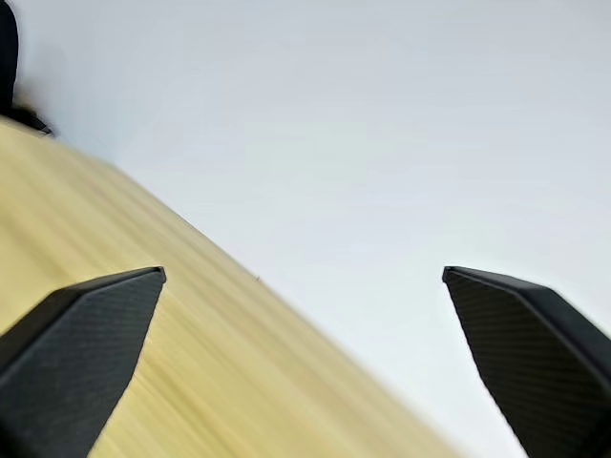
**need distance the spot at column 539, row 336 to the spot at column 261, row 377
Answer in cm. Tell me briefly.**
Around 43 centimetres, point to point.

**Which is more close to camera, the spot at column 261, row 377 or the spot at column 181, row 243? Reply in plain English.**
The spot at column 261, row 377, by the look of it.

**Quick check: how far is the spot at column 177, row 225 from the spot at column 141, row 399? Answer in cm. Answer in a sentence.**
I get 58 centimetres.

